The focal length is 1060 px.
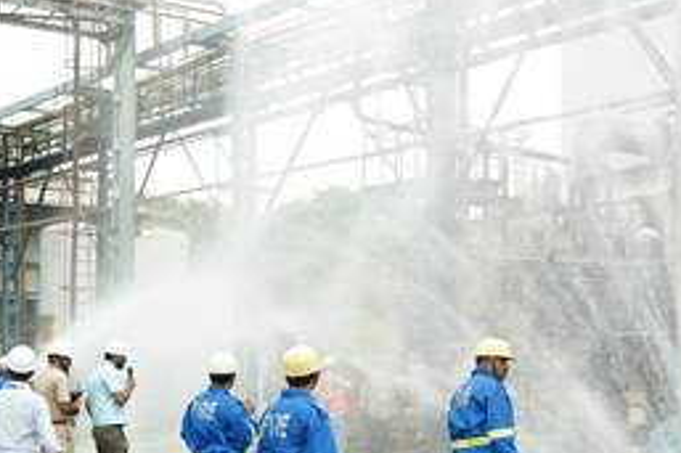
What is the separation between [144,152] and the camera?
24.5 meters

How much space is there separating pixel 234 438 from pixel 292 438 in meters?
1.89

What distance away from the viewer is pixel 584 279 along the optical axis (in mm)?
17145

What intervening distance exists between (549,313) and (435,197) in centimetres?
280

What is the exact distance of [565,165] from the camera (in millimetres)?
18007

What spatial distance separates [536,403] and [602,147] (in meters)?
4.95

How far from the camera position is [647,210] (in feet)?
53.3

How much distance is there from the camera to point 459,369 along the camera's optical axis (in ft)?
63.1

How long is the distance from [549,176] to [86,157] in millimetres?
11108

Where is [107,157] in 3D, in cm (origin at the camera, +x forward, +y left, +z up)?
(2187, 459, 132)

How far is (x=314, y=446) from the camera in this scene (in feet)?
18.3

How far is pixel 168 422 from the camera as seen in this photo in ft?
73.2

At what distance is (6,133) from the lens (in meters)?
27.6

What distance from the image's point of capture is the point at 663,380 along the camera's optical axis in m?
14.8

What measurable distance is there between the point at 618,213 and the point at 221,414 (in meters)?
11.0

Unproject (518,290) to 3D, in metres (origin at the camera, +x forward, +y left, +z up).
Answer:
(17.41, -2.96, -1.06)

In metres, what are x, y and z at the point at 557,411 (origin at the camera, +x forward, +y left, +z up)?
(18.94, -3.99, -3.40)
